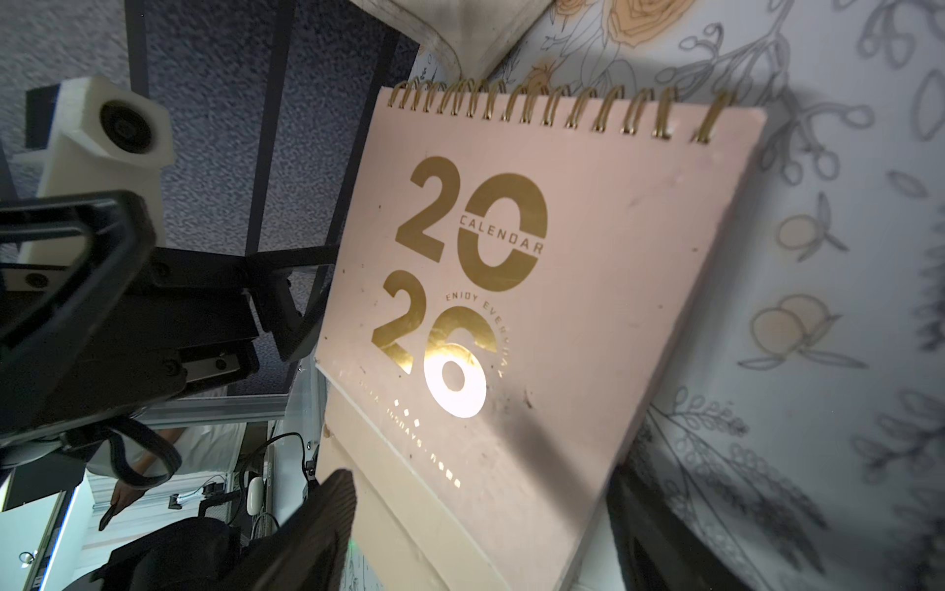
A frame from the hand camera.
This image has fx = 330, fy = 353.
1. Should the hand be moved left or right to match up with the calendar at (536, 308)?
Right.
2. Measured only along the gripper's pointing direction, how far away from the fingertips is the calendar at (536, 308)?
The calendar at (536, 308) is 3.0 centimeters ahead.
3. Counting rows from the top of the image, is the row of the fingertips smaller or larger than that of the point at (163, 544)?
The row number is smaller for the fingertips.
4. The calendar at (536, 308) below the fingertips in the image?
No.
